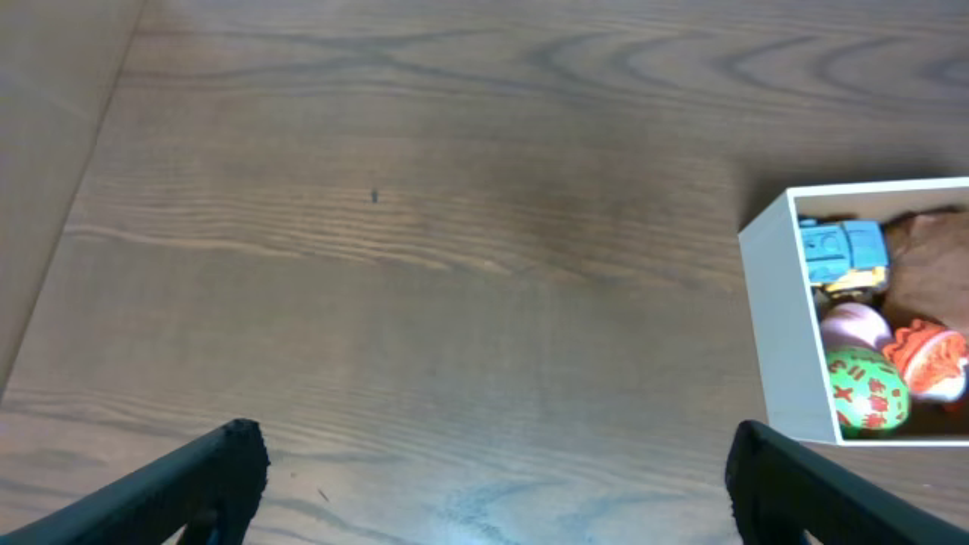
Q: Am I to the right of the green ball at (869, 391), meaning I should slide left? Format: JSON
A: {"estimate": false}
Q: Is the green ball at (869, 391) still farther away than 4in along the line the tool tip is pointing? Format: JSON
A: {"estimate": true}
